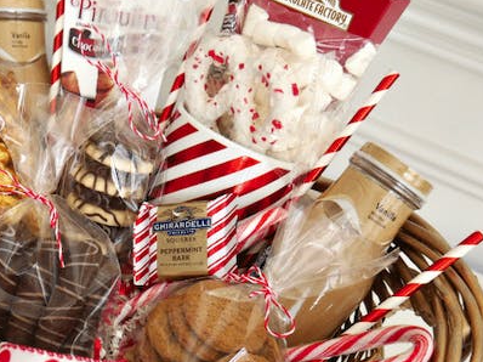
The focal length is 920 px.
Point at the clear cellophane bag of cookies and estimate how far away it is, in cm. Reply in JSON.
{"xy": [123, 77], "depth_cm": 54.0}
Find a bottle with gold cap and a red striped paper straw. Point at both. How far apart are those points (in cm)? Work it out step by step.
Bottle with gold cap: at (375, 225), depth ≈ 51.0 cm
Red striped paper straw: at (405, 292), depth ≈ 49.4 cm
Difference across the image ≈ 3.8 cm
Depth difference = 51.0 - 49.4 = 1.6 cm
Total distance = √(difference across the image² + depth difference²) = √(3.8² + 1.6²) = 4.1 cm
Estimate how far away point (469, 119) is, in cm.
66.7
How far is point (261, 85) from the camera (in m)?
0.51
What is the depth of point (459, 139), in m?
0.68
